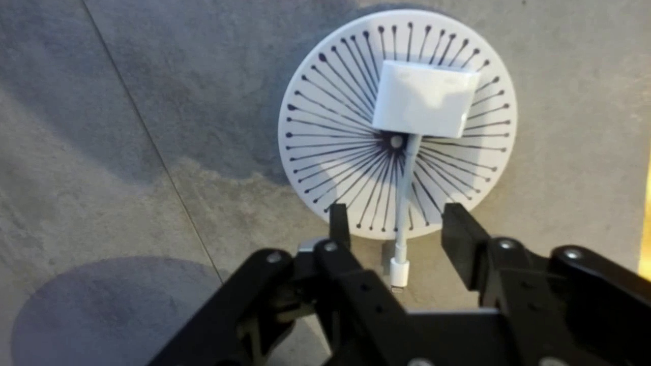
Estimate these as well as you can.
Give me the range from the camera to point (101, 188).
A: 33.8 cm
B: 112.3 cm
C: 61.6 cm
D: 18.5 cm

D: 18.5 cm

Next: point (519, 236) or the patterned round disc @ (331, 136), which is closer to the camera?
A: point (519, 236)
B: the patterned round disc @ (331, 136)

B: the patterned round disc @ (331, 136)

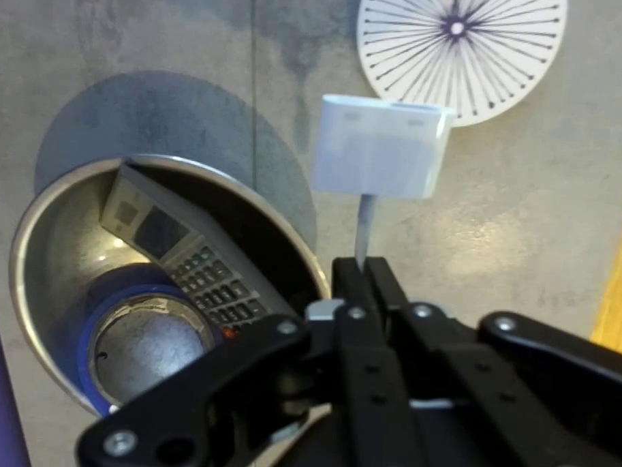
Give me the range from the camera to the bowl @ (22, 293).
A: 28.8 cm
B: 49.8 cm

A: 28.8 cm

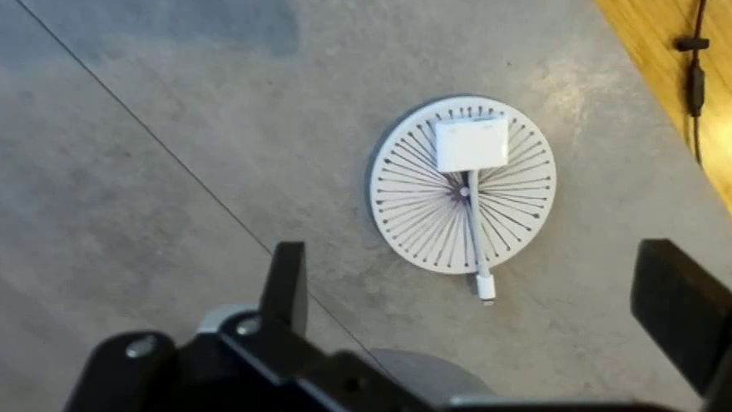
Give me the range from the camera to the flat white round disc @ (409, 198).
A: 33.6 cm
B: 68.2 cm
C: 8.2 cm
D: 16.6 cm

A: 33.6 cm

